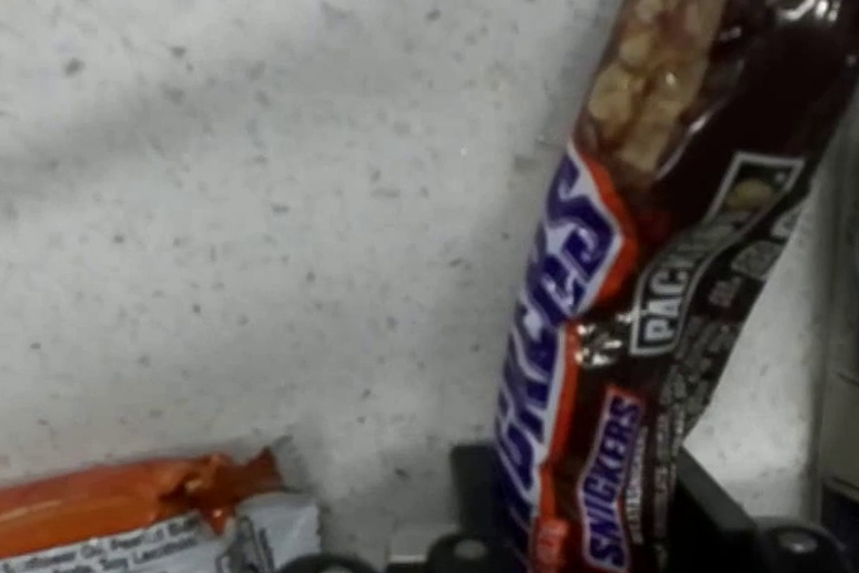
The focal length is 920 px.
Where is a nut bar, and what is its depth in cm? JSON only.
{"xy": [720, 90], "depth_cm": 10.6}
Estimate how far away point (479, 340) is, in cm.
16.0
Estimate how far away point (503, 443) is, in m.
0.14
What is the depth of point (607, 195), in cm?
11.6
